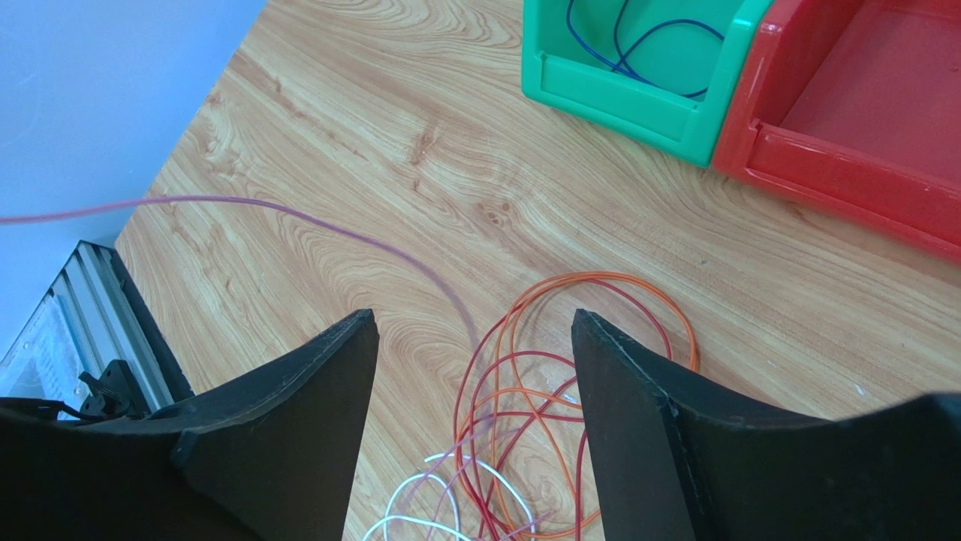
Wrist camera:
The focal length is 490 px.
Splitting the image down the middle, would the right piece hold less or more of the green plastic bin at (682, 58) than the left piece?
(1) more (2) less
1
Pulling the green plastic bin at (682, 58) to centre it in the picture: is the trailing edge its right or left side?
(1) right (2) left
1
